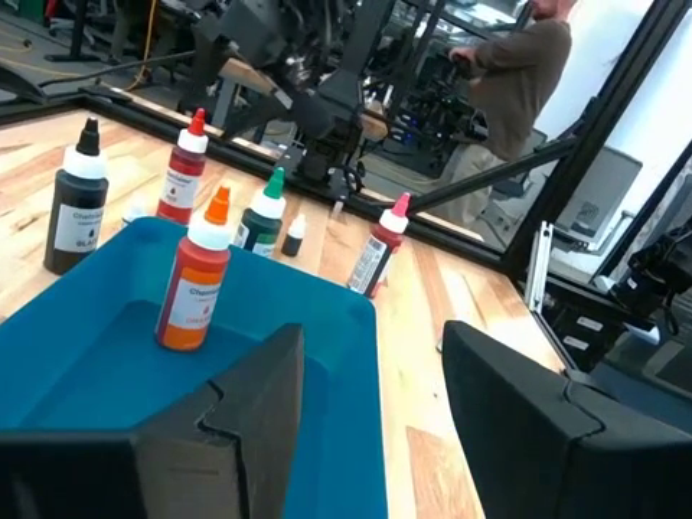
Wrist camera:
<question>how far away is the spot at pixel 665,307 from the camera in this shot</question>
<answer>That's 82.0cm.</answer>
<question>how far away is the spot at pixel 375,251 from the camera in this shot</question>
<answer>That's 49.3cm.</answer>
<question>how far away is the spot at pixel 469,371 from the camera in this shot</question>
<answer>That's 8.8cm.</answer>
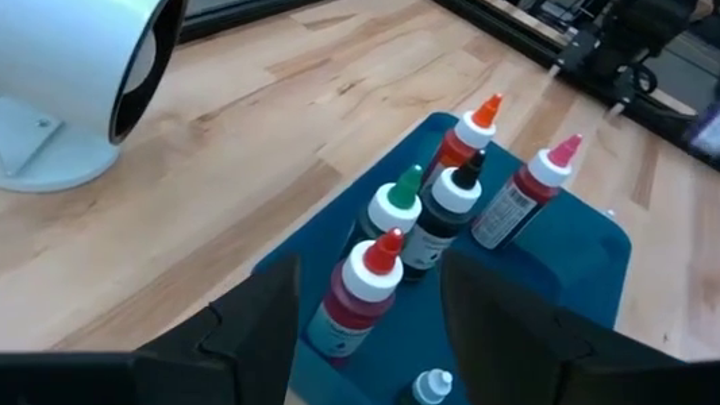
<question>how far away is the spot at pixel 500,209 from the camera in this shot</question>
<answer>That's 35.9cm.</answer>
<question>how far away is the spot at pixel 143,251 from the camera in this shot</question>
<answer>That's 27.9cm.</answer>
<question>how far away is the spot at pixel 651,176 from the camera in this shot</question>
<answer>That's 57.9cm.</answer>
